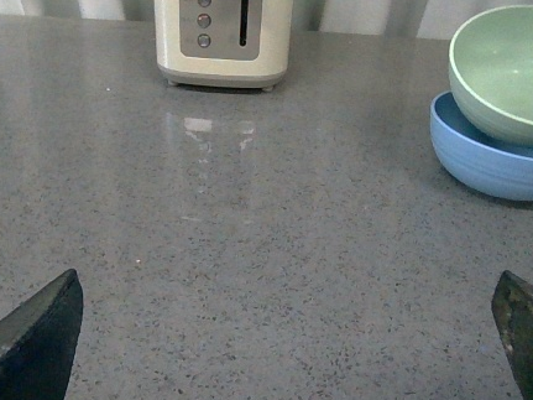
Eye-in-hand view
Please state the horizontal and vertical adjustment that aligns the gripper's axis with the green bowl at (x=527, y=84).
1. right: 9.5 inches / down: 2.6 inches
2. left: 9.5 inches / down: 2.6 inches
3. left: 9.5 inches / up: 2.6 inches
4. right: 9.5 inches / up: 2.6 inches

1.

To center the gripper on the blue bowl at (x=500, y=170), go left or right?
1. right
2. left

1.

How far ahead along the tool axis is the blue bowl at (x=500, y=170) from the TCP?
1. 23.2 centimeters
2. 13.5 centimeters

1.

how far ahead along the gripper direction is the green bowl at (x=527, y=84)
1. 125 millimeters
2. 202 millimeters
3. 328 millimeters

3.

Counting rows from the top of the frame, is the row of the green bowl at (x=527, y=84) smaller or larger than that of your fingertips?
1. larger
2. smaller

2.

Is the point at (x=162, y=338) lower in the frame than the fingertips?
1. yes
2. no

1.

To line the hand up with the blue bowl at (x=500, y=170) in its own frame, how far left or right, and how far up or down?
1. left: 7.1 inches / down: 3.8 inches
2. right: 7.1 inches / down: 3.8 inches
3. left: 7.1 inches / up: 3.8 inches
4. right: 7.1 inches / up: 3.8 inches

2.

